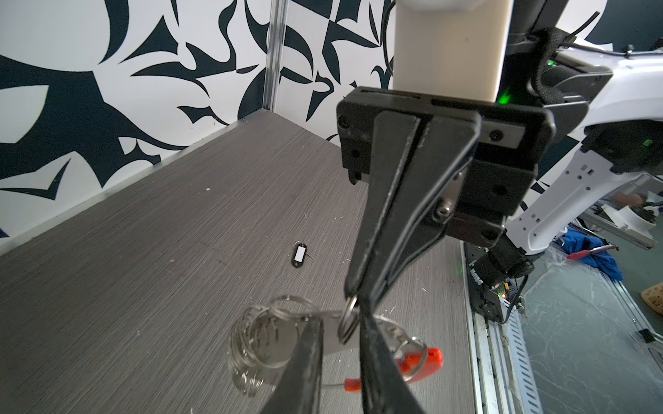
**Figure out whether the black key tag at (298, 256) lies left or right of the hand.**
left

**Would the gripper still be short of the black key tag at (298, 256) after advancing 20 cm in the direction it points? Write 1 for yes and 0 for no.**
1

